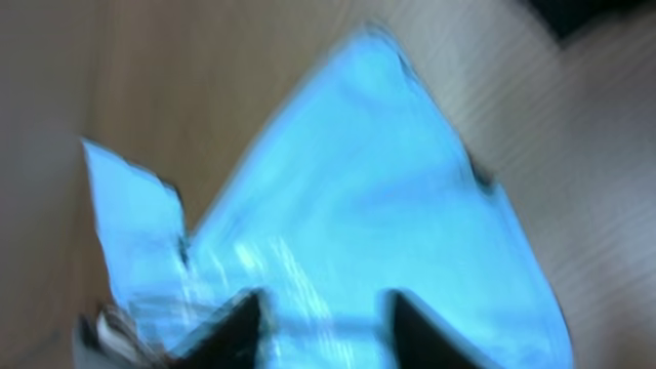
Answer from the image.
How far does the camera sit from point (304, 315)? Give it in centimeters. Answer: approx. 43.9 cm
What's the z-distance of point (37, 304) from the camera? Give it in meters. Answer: approx. 0.760 m
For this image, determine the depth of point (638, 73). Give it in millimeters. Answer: approx. 213 mm
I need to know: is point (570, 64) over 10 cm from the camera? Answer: yes
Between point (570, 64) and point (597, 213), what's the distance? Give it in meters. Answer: approx. 0.115 m
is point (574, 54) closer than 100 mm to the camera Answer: no
